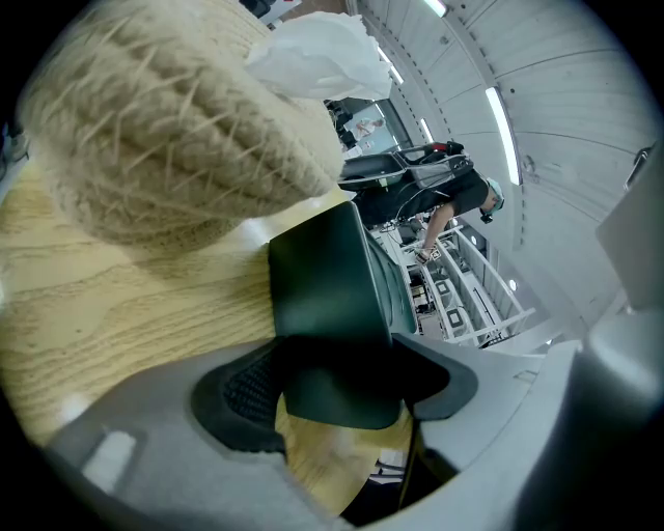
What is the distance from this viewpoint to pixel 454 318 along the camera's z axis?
157.3cm

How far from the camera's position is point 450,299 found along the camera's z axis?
1838 millimetres
